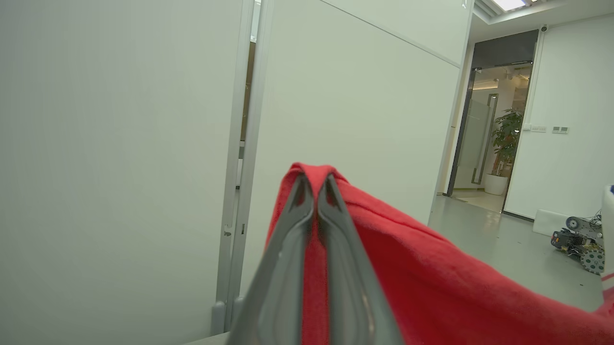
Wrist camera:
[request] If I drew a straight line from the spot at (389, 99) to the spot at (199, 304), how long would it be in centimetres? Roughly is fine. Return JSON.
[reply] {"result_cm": 100}
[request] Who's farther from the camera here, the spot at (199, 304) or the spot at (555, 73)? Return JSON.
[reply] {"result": "spot at (555, 73)"}
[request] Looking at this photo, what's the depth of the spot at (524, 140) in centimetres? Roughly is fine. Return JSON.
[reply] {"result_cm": 311}
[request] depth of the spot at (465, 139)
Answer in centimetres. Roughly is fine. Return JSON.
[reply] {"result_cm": 398}
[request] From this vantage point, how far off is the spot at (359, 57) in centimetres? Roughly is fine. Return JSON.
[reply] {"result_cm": 84}
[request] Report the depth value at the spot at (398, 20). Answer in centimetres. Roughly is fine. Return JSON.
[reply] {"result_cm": 90}
